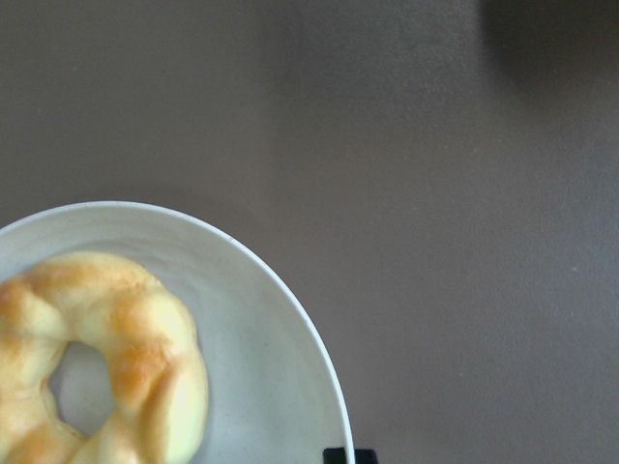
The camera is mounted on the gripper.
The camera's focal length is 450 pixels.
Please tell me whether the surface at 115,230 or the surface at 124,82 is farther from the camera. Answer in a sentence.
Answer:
Comparing the surface at 124,82 and the surface at 115,230, the more distant object is the surface at 124,82.
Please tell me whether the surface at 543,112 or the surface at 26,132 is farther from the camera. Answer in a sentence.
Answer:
Comparing the surface at 26,132 and the surface at 543,112, the more distant object is the surface at 26,132.
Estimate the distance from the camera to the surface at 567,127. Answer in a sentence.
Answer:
Along the camera's viewing axis, the surface at 567,127 is 166 mm out.
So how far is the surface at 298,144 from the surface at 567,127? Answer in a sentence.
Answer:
The Euclidean distance from the surface at 298,144 to the surface at 567,127 measures 102 mm.
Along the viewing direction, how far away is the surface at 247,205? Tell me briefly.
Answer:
The surface at 247,205 sits 185 mm from the camera.
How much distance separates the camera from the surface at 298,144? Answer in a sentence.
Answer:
The surface at 298,144 has a depth from the camera of 183 mm.
